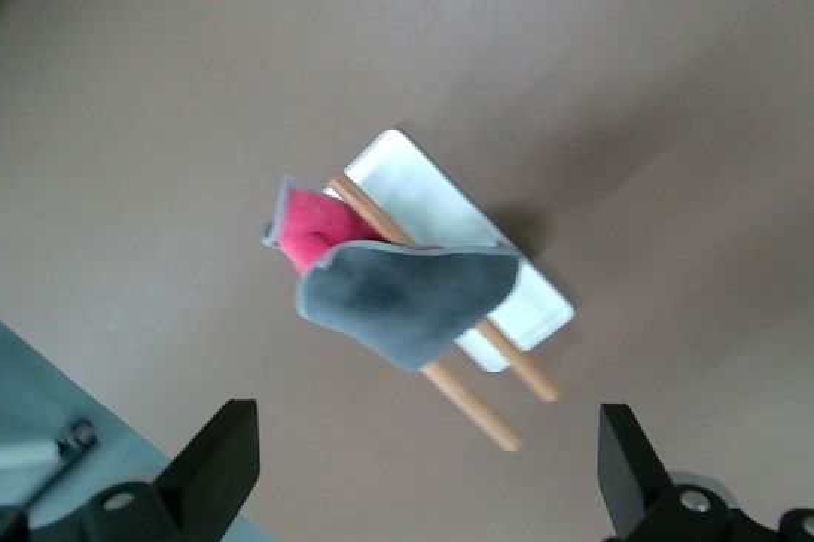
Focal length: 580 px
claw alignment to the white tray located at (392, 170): Left by 5.7 cm, up by 5.4 cm.
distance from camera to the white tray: 51.3 cm.
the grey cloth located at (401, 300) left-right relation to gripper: Left.
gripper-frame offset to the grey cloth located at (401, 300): Left by 3.6 cm, down by 3.0 cm, forward by 23.0 cm.
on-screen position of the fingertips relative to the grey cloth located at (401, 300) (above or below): Below.
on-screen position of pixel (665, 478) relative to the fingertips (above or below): Below.
